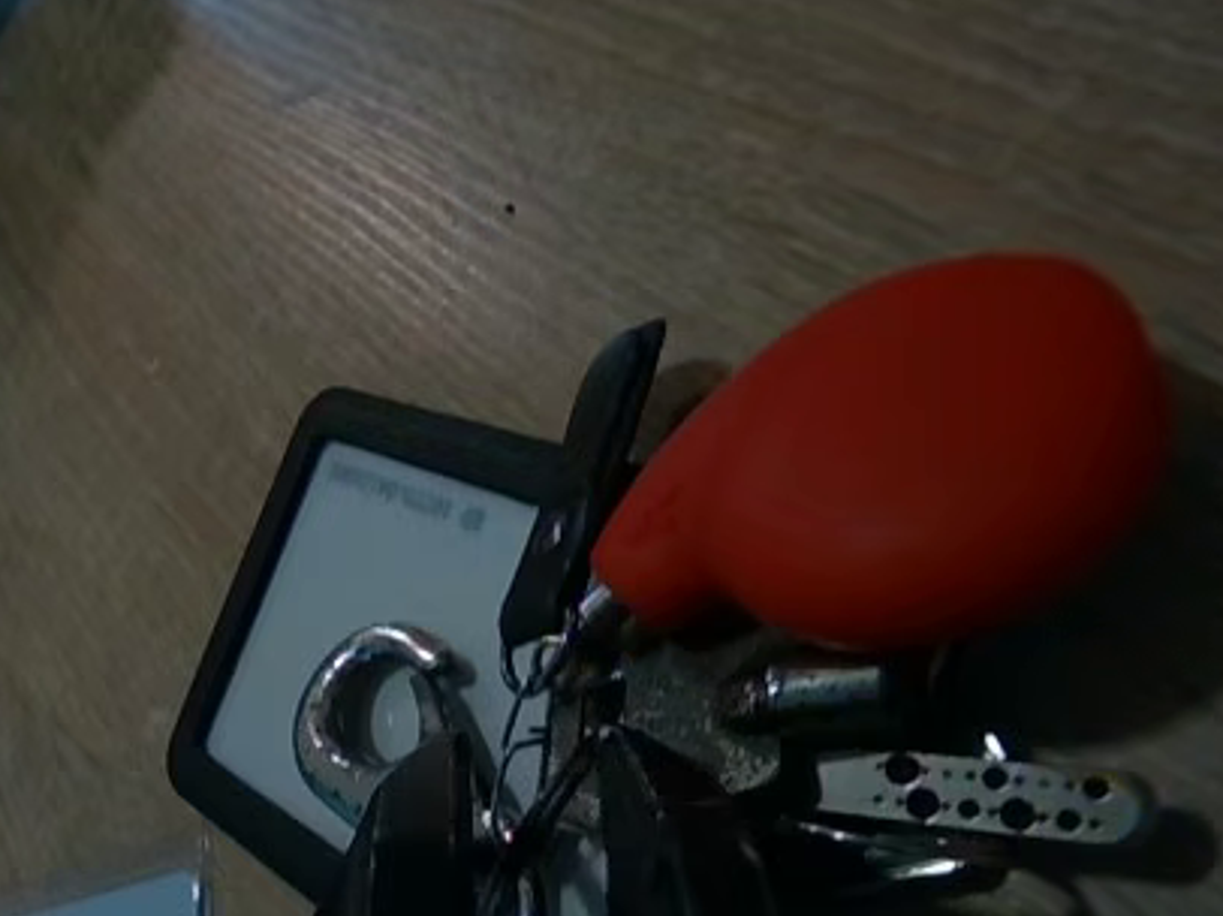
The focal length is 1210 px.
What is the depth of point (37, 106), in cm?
30.4
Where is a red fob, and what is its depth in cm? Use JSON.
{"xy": [896, 459], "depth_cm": 9.1}
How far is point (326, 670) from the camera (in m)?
0.16
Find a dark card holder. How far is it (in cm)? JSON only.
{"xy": [353, 610], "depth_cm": 16.5}
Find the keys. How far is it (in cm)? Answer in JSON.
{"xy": [805, 736], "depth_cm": 10.7}
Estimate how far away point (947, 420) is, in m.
0.09
